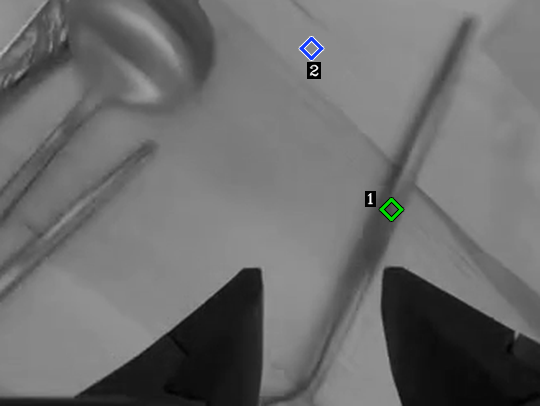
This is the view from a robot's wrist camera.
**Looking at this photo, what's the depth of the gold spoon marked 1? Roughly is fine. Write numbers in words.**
One hundred seventy-six millimetres

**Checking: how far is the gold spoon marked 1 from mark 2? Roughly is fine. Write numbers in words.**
Fifty-eight millimetres

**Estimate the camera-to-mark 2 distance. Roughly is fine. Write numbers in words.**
One hundred sixty millimetres

